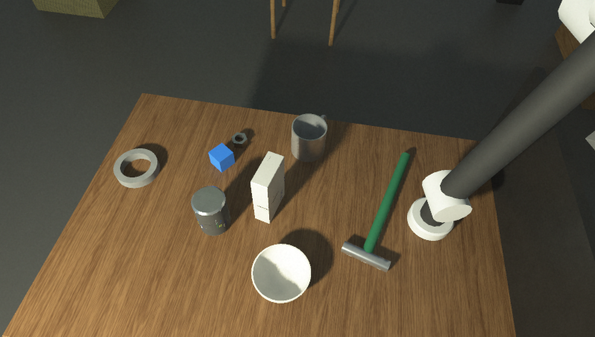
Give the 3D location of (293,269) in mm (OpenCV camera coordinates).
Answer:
(-9, 225, 821)

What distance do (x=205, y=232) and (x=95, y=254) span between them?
0.814 ft

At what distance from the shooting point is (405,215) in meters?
0.915

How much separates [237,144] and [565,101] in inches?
28.40

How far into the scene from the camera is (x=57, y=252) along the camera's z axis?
83.1 centimetres

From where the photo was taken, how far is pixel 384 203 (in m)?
0.905

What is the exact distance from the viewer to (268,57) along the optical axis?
2.334 meters

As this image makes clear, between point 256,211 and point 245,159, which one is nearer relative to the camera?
point 256,211

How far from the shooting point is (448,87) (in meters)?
2.224

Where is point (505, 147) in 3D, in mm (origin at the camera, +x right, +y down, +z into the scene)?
(356, -35, 636)

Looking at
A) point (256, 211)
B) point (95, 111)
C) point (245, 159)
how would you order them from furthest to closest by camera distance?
point (95, 111)
point (245, 159)
point (256, 211)

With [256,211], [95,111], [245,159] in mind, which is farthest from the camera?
[95,111]

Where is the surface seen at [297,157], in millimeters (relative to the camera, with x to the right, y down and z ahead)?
(-1, -29, 999)

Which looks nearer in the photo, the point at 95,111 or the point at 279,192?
the point at 279,192

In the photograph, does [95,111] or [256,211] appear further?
[95,111]

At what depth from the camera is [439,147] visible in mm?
1041

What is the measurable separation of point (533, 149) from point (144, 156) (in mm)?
932

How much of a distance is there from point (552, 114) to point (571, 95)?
3.8 cm

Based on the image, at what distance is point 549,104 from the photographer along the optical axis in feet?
1.828

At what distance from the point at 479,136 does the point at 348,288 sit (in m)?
1.547

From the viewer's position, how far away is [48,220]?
164.5 centimetres

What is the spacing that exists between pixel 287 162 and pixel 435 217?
1.316 feet

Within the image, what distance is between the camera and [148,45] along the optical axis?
2.360m
